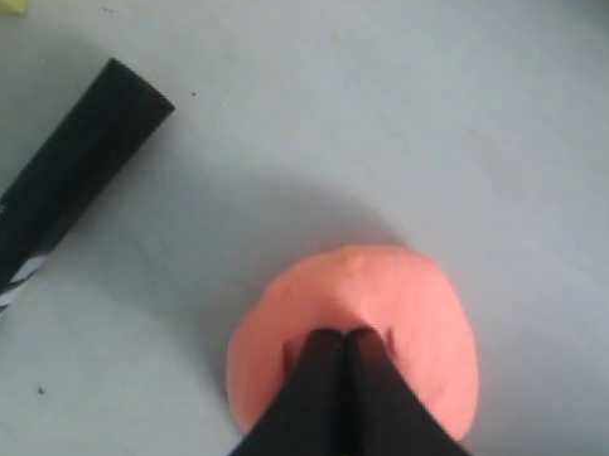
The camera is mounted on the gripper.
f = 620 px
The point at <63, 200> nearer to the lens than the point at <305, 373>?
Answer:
no
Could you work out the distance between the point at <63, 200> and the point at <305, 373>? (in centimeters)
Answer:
6.6 centimetres
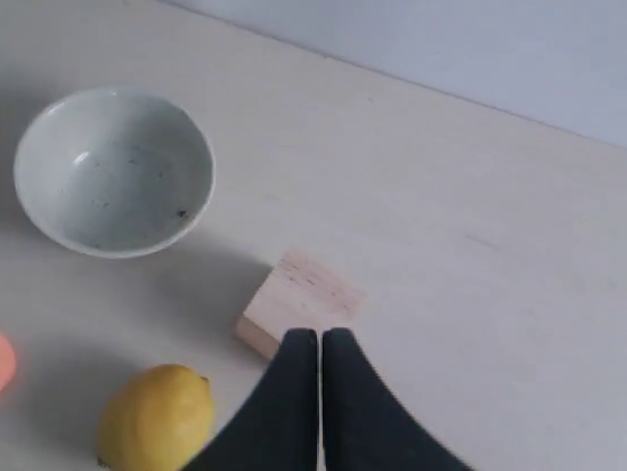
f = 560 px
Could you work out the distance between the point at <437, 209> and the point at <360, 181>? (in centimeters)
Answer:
7.0 centimetres
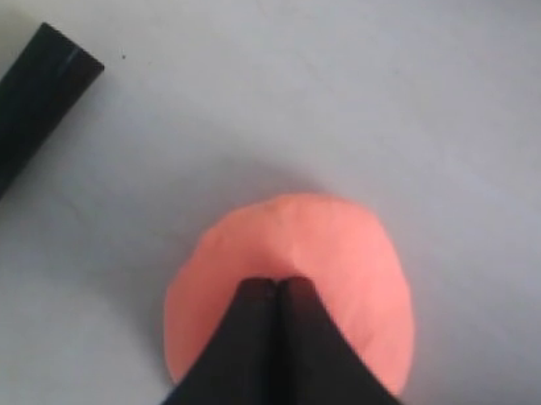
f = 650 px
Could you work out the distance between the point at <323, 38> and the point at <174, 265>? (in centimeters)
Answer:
6.0 centimetres
